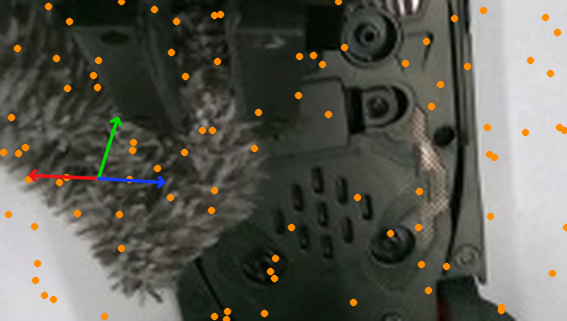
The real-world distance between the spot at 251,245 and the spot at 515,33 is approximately 8.1 centimeters.
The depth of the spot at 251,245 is 14.0 centimeters.
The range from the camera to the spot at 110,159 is 8.8 centimeters.
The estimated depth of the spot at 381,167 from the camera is 13.6 centimeters.
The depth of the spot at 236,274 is 14.2 centimeters.
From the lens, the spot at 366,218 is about 13.9 centimeters away.
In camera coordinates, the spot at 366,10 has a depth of 12.4 centimeters.
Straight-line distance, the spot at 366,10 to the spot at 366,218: 4.4 centimeters.
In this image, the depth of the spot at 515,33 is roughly 15.5 centimeters.
